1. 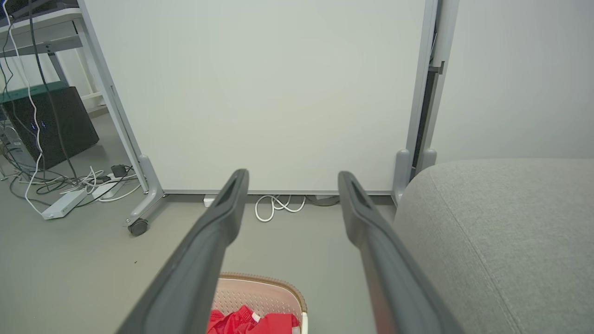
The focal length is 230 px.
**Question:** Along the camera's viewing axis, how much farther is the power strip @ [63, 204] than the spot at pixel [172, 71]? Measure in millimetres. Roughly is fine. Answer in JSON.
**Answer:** {"answer_mm": 309}

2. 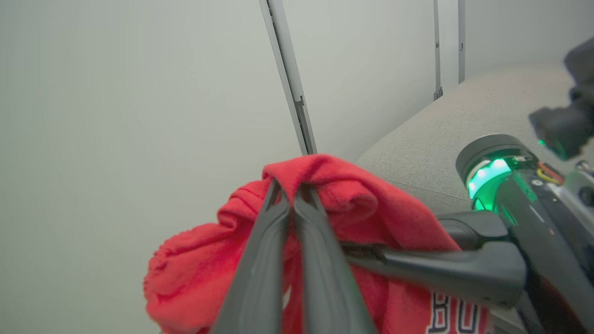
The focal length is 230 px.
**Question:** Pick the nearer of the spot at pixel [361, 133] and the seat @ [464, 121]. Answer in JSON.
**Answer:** {"answer": "seat @ [464, 121]"}

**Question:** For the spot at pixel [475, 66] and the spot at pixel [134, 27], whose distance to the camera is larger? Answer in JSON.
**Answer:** {"answer": "spot at pixel [475, 66]"}

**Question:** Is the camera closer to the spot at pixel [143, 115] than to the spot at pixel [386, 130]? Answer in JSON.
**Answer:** {"answer": true}

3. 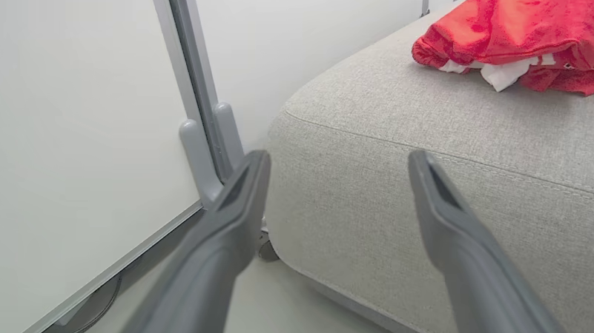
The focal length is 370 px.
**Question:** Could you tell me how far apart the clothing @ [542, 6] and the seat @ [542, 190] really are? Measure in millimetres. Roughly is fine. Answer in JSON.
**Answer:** {"answer_mm": 169}

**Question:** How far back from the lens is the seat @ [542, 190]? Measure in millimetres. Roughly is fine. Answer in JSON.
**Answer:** {"answer_mm": 261}

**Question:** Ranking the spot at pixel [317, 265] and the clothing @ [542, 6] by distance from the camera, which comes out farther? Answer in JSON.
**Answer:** {"answer": "spot at pixel [317, 265]"}

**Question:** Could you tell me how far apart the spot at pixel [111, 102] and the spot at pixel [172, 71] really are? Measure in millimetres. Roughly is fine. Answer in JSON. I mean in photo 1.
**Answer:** {"answer_mm": 284}

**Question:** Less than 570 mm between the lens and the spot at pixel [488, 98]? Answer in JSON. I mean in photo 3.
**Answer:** {"answer": true}

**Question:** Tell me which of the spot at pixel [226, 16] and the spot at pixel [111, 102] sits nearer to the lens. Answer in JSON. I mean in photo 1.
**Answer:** {"answer": "spot at pixel [226, 16]"}

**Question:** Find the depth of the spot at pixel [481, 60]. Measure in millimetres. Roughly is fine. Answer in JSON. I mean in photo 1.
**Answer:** {"answer_mm": 570}

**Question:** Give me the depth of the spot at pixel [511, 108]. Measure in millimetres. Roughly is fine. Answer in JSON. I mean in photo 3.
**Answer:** {"answer_mm": 312}

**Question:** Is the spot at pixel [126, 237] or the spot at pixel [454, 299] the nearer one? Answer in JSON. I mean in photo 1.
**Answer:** {"answer": "spot at pixel [454, 299]"}

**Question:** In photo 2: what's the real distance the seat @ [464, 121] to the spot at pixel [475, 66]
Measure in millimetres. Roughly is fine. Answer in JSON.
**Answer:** {"answer_mm": 1000}

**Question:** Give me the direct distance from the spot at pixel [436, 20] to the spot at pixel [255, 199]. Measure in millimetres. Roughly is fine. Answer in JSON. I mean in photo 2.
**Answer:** {"answer_mm": 1649}

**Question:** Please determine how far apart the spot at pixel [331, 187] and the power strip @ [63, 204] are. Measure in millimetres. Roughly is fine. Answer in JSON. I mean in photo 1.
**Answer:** {"answer_mm": 1228}

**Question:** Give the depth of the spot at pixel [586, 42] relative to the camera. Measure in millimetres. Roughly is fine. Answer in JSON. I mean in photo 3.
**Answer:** {"answer_mm": 239}

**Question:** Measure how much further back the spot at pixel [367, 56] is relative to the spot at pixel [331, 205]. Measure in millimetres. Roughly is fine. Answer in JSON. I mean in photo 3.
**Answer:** {"answer_mm": 108}

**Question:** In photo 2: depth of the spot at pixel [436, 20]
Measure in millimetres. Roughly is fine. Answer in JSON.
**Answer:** {"answer_mm": 1269}

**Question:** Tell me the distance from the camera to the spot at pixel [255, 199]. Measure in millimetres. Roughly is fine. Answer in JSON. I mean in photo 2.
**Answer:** {"answer_mm": 100}

